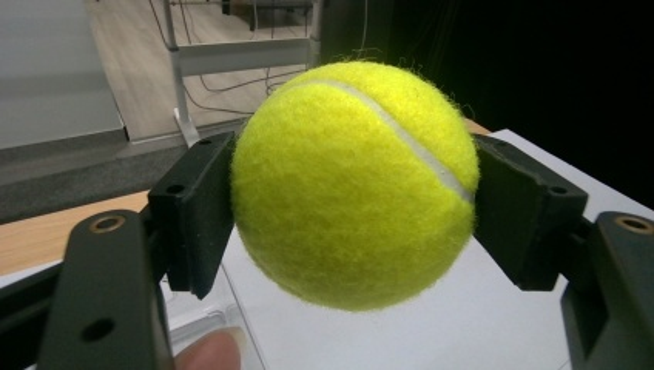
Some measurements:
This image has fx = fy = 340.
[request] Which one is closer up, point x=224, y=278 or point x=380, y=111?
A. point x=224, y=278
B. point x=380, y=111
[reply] B. point x=380, y=111
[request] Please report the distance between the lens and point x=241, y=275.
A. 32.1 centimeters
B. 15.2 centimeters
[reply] A. 32.1 centimeters
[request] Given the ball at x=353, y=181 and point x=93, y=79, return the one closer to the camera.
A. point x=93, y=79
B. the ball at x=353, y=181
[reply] B. the ball at x=353, y=181
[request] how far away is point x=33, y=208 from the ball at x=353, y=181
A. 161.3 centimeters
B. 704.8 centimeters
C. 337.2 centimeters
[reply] A. 161.3 centimeters
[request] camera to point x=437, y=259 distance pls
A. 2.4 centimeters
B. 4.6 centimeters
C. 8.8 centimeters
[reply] C. 8.8 centimeters
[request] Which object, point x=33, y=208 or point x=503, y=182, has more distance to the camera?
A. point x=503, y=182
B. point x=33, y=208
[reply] B. point x=33, y=208
